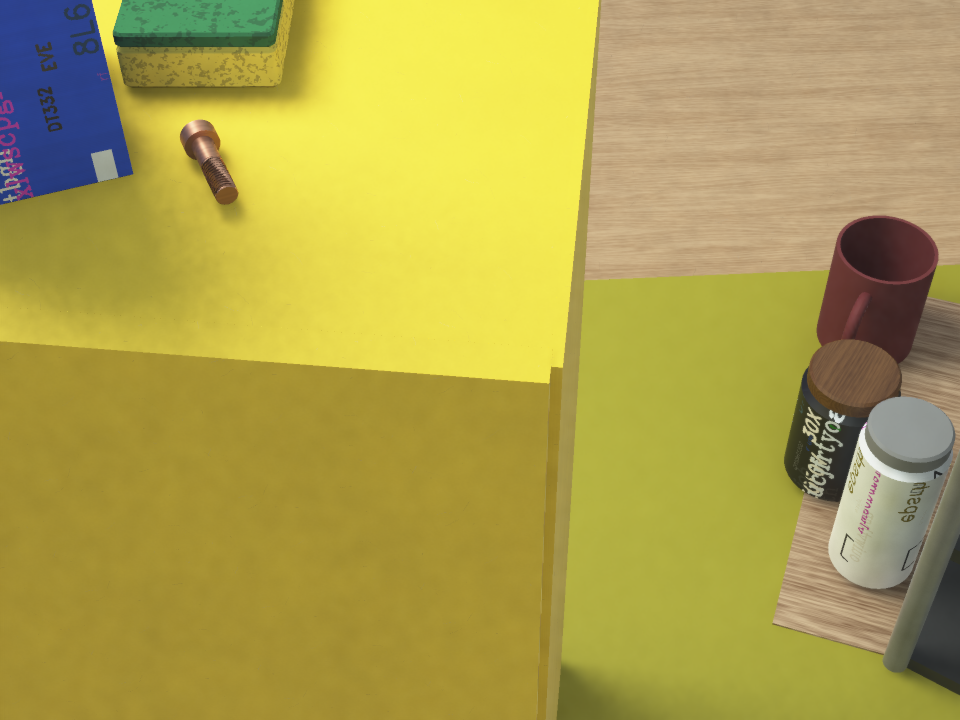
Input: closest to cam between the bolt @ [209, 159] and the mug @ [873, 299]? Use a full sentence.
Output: Out of the bolt @ [209, 159] and the mug @ [873, 299], closest to the camera is the bolt.
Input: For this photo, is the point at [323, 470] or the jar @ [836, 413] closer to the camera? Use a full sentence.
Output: Comparing the point at [323, 470] and the jar @ [836, 413], the smaller distance from the camera belongs to the point at [323, 470].
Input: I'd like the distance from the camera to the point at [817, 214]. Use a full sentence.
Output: The z-distance from the camera to the point at [817, 214] is 236.5 centimetres.
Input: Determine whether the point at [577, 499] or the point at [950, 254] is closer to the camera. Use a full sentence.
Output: Of the point at [577, 499] and the point at [950, 254], the lower depth value goes to the point at [577, 499].
